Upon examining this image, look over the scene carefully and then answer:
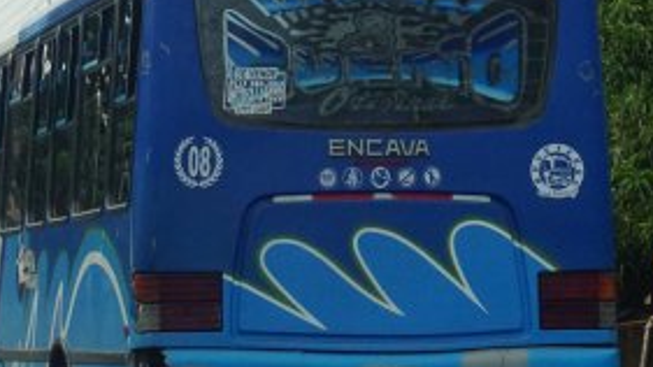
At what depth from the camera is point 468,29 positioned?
13098 mm

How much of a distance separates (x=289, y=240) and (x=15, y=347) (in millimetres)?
4550

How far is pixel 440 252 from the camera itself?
12.8 meters

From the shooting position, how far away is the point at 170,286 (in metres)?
12.6

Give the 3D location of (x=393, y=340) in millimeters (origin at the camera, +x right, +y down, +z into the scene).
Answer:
(354, 824, 12685)

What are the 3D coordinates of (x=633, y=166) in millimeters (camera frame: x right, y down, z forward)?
(3705, -210, 29133)

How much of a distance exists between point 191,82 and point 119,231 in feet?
3.30

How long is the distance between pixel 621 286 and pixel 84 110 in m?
18.4

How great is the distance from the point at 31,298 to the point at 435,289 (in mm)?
4201

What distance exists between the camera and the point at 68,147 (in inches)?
592

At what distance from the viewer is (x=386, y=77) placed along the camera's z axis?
12.9 m

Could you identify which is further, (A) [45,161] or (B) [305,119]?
(A) [45,161]

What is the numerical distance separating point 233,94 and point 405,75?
0.94 meters

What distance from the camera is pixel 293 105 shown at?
12.8 meters

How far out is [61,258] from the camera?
49.3 ft

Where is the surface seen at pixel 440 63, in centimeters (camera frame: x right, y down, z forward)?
(61, -65, 1302)

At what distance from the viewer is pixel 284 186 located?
12737 millimetres

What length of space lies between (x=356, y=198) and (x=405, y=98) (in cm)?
62

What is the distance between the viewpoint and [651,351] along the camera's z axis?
26.4 metres

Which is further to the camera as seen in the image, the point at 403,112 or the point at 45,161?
the point at 45,161
